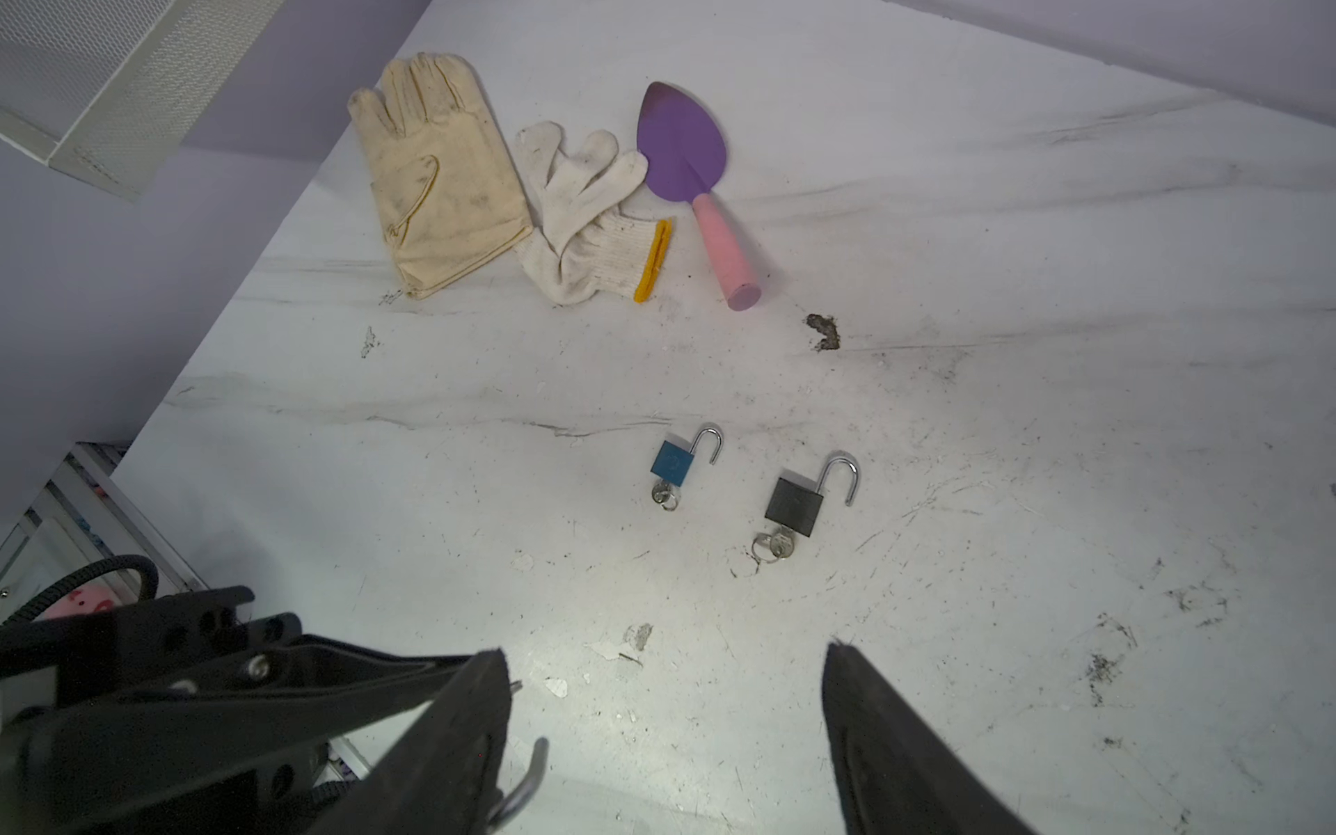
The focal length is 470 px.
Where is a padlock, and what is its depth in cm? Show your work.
Position in the image: (675, 459)
Endpoints: (651, 496), (713, 424)
Size in the image = √((713 − 651)² + (496 − 424)²) = 95 px
True size ≈ 6.7 cm
Depth = focal length × true size / size in the image = 470 × 6.7 / 95 = 33.1 cm
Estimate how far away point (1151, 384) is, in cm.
30.3
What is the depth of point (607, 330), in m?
0.384
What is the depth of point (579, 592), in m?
0.343
